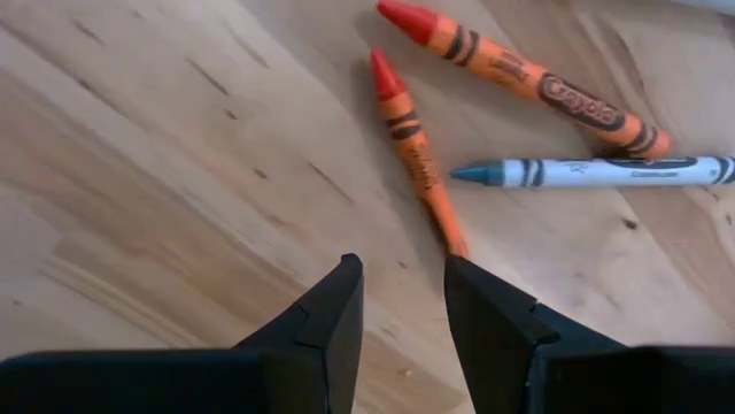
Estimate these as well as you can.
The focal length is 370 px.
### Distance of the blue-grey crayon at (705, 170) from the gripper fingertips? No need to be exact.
About 10 cm

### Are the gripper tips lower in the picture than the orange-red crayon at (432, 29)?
Yes

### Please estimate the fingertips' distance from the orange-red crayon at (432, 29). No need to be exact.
About 6 cm

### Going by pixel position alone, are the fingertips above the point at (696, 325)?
Yes

